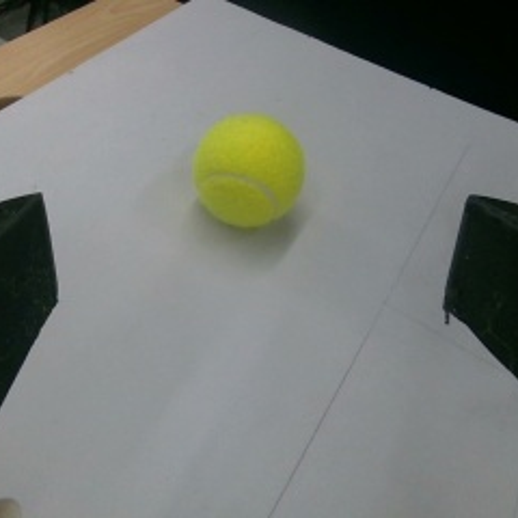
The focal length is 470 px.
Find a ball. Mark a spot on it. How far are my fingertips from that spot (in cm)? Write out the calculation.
Where the fingertips would meet: pixel (242, 238), depth ≈ 10.8 cm
Ball: pixel (249, 171), depth ≈ 25.2 cm
Ahead = object depth - fingertip depth = 25.2 - 10.8 = 14.4 cm
Right of the fingertips ≈ 1.0 cm
Down from the fingertips ≈ -4.3 cm
Total distance = √(ahead² + right² + down²) = √(14.4² + 1.0² + (-4.3)²) = 15.1 cm
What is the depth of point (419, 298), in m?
0.280
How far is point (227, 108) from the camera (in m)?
0.375
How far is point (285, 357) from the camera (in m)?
0.247
